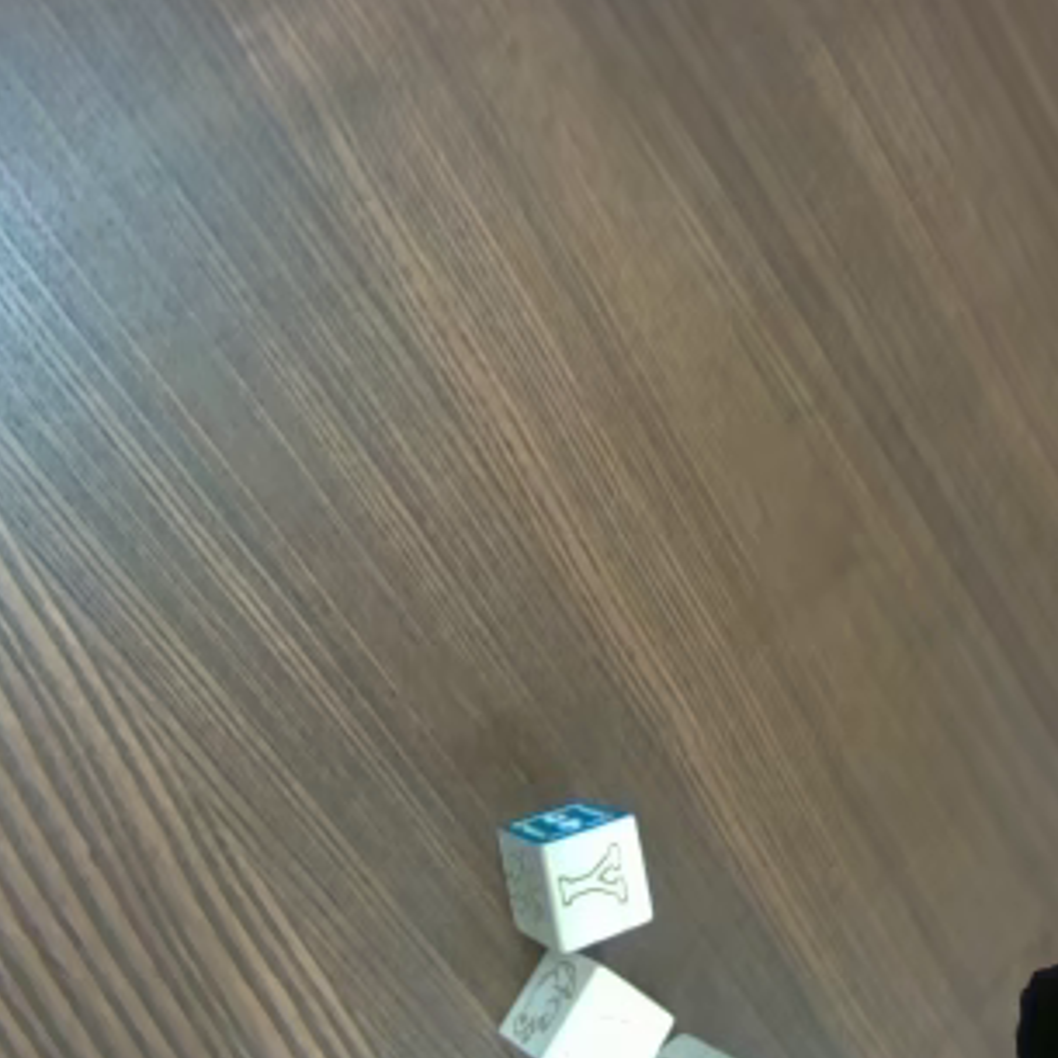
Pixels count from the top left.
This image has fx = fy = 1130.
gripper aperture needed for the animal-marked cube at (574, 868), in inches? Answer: 1.5
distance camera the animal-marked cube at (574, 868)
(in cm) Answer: 29.8
